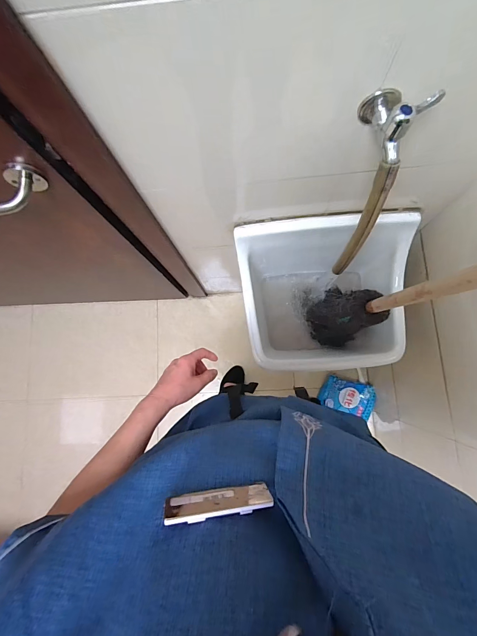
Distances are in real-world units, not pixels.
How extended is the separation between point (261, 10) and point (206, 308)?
0.982 metres

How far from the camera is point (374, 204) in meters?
0.455

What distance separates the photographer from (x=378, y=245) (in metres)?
0.862

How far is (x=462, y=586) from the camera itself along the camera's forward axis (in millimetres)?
168

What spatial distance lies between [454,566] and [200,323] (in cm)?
123.5

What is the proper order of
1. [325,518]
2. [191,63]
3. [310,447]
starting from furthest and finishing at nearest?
1. [191,63]
2. [310,447]
3. [325,518]

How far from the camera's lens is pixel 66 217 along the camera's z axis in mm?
1074

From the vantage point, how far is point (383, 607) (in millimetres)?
156

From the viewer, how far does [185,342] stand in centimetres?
134.9

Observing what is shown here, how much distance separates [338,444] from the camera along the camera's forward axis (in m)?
0.243

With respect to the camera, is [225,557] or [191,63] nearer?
[225,557]

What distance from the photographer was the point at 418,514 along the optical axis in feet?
0.656

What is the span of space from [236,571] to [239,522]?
0.030 meters

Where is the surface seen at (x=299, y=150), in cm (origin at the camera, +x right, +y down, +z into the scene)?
(21.4, -59.0, 109.3)

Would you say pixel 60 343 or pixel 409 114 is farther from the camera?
pixel 60 343

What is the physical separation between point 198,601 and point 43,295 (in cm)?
145.5

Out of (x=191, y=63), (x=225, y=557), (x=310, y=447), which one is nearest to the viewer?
(x=225, y=557)

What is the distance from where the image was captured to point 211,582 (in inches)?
6.26

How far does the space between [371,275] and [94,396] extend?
1.287m

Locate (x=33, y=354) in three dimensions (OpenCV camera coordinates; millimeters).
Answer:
(-893, 159, 1352)

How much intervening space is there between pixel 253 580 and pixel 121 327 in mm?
1415

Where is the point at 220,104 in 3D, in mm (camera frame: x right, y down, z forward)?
(-56, -683, 993)

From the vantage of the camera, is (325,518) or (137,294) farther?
(137,294)
